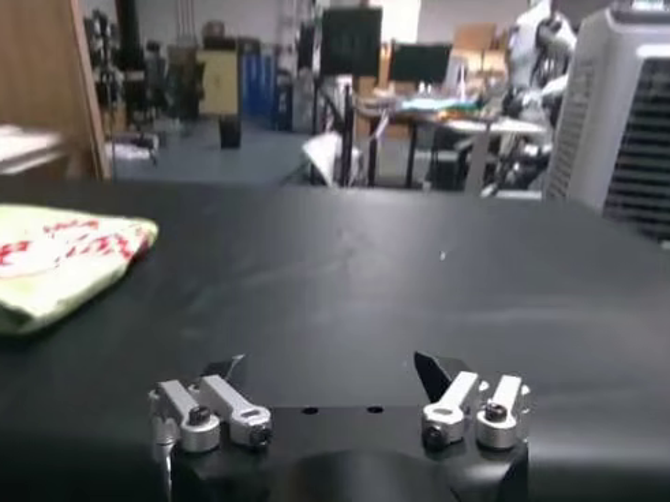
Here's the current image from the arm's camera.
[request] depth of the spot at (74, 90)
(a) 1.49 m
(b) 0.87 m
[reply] (a) 1.49 m
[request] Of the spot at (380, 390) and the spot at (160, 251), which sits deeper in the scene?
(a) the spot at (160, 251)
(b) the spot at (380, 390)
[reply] (a) the spot at (160, 251)
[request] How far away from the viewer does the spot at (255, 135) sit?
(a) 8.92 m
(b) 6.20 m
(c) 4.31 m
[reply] (b) 6.20 m
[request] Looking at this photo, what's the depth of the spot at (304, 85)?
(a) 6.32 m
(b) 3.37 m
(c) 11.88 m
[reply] (a) 6.32 m
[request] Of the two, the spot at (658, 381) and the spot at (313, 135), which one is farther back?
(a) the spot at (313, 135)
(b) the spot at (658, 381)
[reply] (a) the spot at (313, 135)
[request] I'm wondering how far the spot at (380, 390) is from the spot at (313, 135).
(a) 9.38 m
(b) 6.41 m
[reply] (b) 6.41 m
